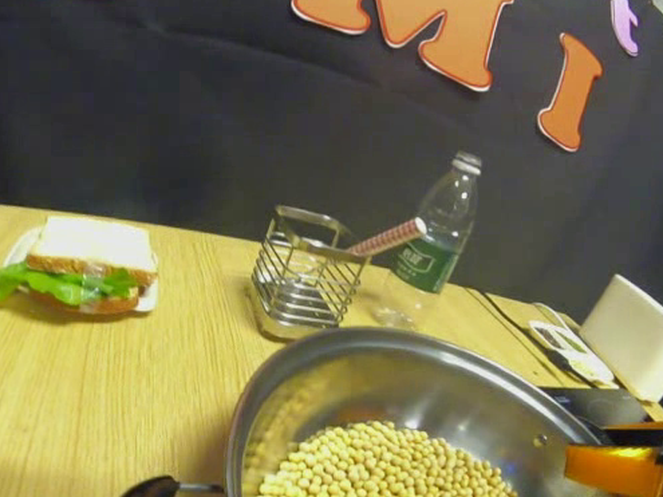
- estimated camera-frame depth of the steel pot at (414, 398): 11.1 in
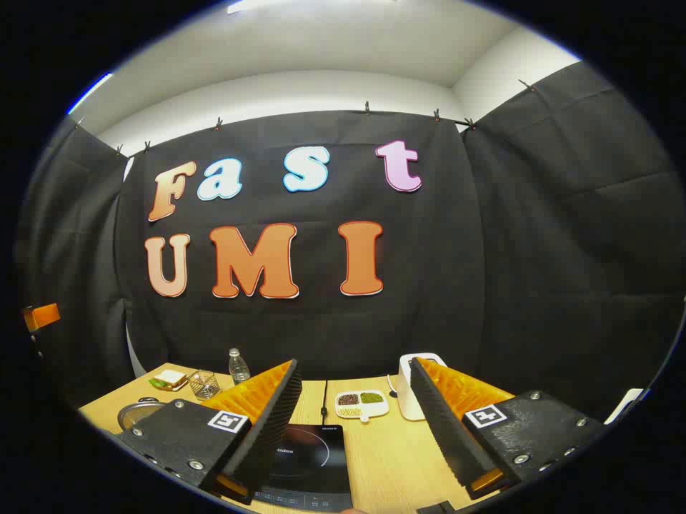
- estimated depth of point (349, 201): 32.5 in
